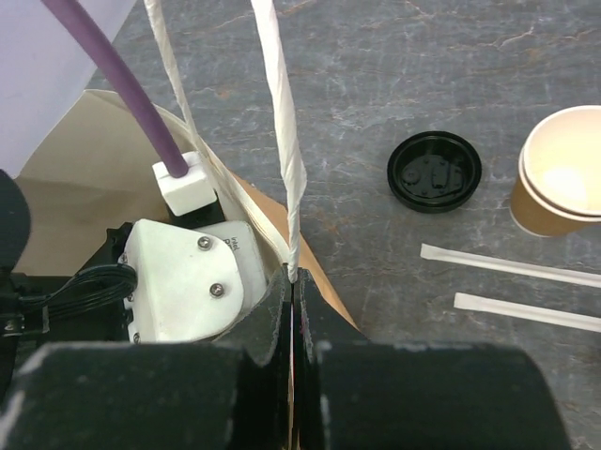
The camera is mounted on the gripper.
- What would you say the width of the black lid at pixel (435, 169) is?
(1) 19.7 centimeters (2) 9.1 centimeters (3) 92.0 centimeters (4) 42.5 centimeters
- 2
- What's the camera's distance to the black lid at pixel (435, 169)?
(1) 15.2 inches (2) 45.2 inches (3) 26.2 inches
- 1
